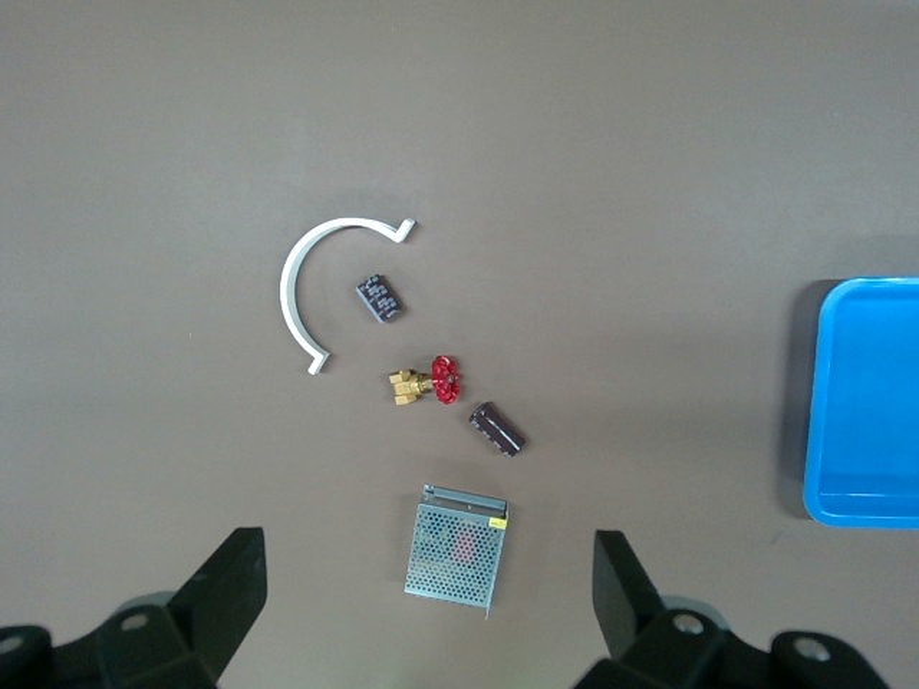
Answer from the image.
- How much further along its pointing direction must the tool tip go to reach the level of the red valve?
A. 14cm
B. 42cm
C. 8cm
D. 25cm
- B.
